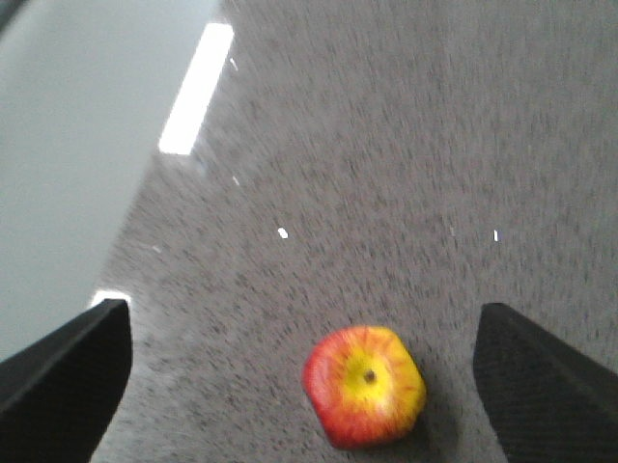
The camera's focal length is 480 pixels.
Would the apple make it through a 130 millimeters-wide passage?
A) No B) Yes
B) Yes
